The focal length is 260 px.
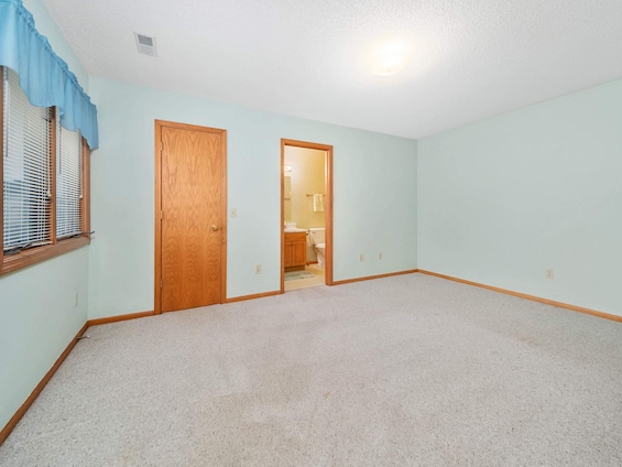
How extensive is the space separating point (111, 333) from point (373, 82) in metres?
3.43

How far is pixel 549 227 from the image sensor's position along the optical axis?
3.01 meters

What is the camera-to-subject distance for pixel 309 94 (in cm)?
284

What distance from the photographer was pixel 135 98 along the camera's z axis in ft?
8.91

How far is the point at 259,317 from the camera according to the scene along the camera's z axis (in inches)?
111

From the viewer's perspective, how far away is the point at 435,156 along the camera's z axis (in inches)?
172

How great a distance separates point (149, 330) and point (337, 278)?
2.43 meters

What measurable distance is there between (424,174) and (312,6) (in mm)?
3612

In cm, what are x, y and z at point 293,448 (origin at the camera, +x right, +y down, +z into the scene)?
(-8, 99, 127)

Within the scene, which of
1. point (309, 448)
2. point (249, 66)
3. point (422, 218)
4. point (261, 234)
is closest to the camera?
point (309, 448)

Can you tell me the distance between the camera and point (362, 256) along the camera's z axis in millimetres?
4250

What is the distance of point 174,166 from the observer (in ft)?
9.53

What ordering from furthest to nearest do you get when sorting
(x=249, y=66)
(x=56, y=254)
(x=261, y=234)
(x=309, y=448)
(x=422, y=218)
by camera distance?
1. (x=422, y=218)
2. (x=261, y=234)
3. (x=249, y=66)
4. (x=56, y=254)
5. (x=309, y=448)

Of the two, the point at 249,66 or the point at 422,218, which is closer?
the point at 249,66

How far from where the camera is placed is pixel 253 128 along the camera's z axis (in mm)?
3278

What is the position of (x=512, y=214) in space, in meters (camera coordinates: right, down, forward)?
(2.67, -0.27, 3.36)

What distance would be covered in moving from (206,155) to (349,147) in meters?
2.09

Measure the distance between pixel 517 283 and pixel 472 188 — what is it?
1428mm

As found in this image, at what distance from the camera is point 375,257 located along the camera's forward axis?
4.37 meters

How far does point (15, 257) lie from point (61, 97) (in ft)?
3.48

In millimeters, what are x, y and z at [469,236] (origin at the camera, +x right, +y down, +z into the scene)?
(2429, 26, 3920)

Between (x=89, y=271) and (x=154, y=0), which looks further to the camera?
(x=89, y=271)

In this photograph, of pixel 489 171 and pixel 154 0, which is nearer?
pixel 154 0
